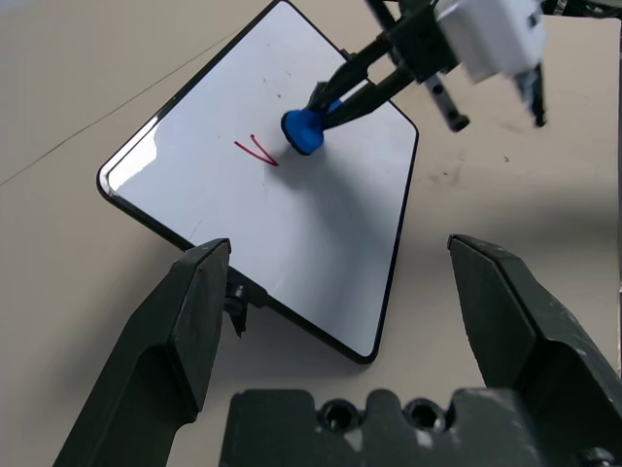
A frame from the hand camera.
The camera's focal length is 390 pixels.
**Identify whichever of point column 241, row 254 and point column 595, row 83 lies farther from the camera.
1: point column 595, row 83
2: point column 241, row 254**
1

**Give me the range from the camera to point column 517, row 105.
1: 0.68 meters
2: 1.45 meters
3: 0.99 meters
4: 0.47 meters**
4

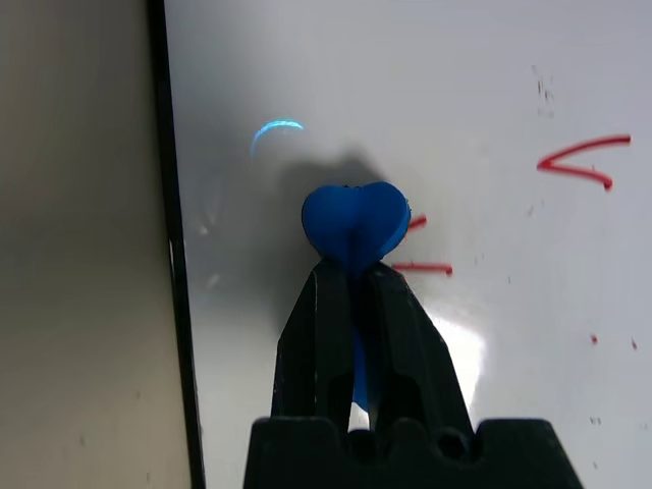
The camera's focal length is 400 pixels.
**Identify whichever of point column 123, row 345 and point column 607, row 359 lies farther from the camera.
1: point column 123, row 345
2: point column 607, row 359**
2

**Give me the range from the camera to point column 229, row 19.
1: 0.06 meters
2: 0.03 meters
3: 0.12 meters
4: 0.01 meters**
3

